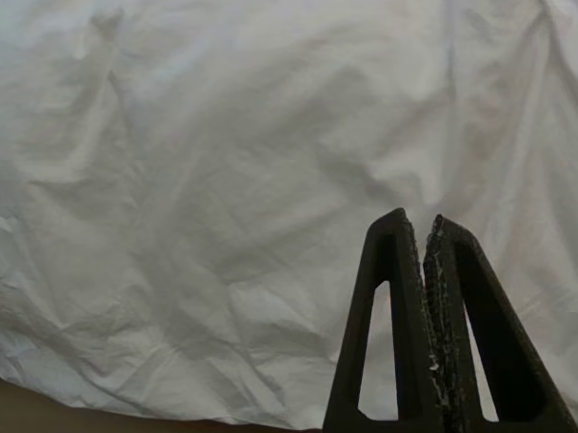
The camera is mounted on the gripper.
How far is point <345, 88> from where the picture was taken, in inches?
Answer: Estimated at 17.6 inches.
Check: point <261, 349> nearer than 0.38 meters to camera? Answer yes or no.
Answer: no
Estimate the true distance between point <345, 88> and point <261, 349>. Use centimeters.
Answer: I get 24.0 centimeters.
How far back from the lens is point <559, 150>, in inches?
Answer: About 16.0 inches from the camera.
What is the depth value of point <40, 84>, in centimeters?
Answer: Its depth is about 52.0 centimeters.
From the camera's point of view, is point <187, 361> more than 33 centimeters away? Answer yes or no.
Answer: yes
